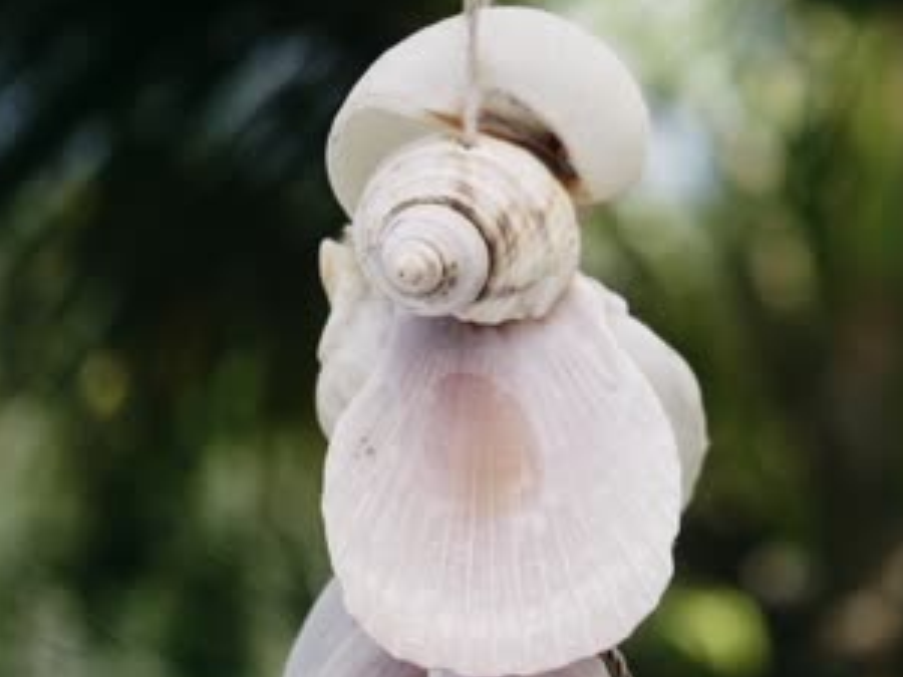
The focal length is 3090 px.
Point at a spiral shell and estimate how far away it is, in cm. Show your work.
Position in the image: (468, 230)
Edge pixels: (356, 212), (576, 254)
Apparent size = √((576 - 356)² + (254 - 212)²) = 224 px
True size ≈ 2.9 cm
Depth = focal length · true size / apparent size = 3090 · 2.9 / 224 = 40.0 cm
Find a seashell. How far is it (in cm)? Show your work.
Position in the image: (504, 491)
Edge pixels: (428, 666), (591, 284)
Apparent size = √((591 - 428)² + (666 - 284)²) = 415 px
True size ≈ 5.5 cm
Depth = focal length · true size / apparent size = 3090 · 5.5 / 415 = 41.0 cm
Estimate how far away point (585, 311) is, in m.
0.422
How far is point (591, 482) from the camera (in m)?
0.408
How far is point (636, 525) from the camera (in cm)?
40.8
